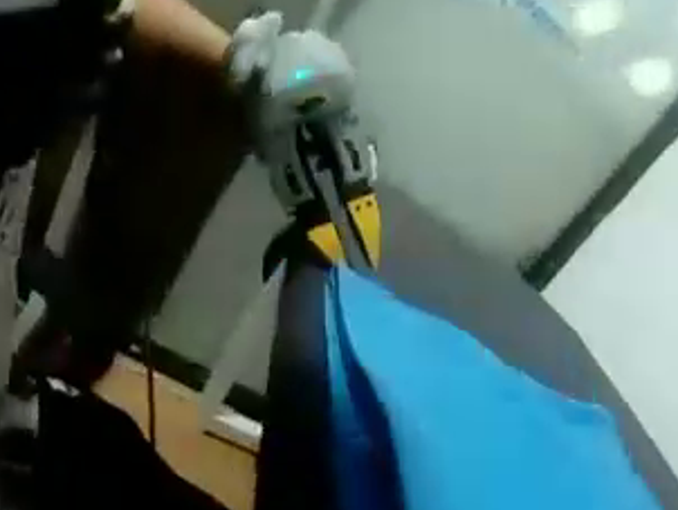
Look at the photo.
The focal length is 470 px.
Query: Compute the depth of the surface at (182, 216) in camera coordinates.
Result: Approximately 1142 millimeters.
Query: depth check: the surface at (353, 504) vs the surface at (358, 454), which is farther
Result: The surface at (358, 454).
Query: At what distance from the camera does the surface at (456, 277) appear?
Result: Approximately 624 millimeters.
